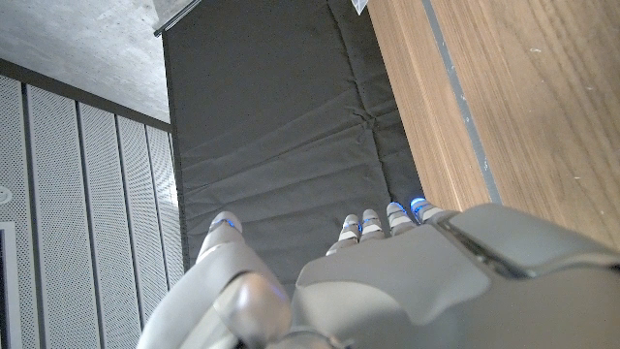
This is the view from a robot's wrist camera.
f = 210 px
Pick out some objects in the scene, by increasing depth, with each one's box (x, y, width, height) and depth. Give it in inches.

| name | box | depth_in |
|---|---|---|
| brown wooden panel | [368, 0, 121, 209] | 12.5 |
| black fabric curtain | [164, 0, 258, 293] | 28.2 |

